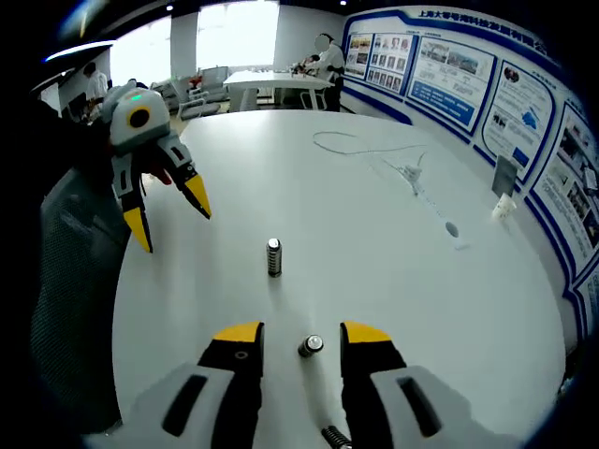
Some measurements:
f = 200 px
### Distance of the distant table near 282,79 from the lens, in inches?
It's roughly 63 in from the lens.

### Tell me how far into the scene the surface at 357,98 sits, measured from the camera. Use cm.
I'd say 306 cm.

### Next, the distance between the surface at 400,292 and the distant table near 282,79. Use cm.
Somewhere around 220 cm.

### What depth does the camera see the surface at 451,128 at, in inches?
I'd estimate 58 in.

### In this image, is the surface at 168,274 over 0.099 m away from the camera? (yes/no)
Yes.

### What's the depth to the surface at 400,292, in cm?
That's 23 cm.

